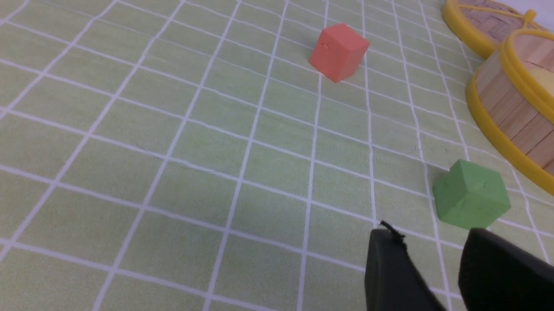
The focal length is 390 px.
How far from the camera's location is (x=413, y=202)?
0.291 metres

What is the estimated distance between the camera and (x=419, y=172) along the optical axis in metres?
0.317

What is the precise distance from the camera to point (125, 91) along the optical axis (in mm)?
270

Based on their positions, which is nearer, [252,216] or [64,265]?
[64,265]

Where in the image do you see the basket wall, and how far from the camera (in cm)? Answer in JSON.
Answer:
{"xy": [510, 112], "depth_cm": 36.4}

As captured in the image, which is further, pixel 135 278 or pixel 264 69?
pixel 264 69

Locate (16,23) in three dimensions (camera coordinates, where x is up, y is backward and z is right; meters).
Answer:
(0.097, -0.278, -0.187)

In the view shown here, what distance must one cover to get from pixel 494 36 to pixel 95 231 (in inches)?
21.27

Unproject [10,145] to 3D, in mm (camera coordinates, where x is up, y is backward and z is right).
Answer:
(8, -215, -147)

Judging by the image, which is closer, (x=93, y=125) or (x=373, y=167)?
(x=93, y=125)

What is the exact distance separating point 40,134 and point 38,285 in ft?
0.305

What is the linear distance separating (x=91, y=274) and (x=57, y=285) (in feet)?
0.048

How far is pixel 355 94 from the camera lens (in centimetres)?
36.2

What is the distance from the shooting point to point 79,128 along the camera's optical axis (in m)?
0.237

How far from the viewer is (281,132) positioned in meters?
0.294

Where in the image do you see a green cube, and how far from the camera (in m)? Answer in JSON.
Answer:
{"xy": [471, 194], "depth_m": 0.268}

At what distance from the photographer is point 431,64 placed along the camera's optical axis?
453 millimetres

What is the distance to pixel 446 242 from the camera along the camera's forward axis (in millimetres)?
276

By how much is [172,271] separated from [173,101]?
12.8 centimetres
